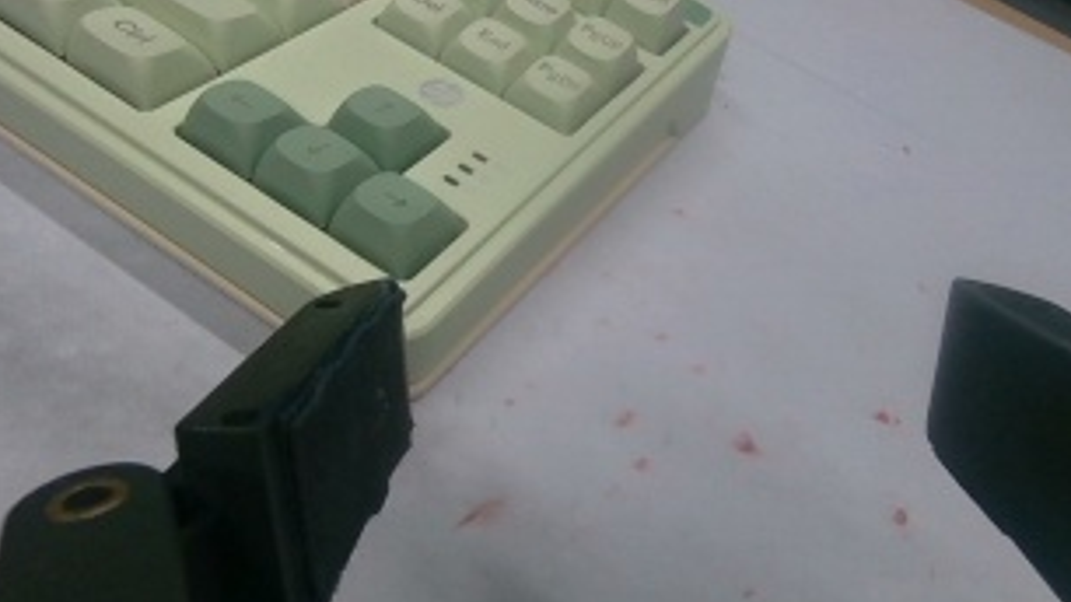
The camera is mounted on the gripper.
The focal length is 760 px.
The distance from the camera to the arrow keys is 14 cm.
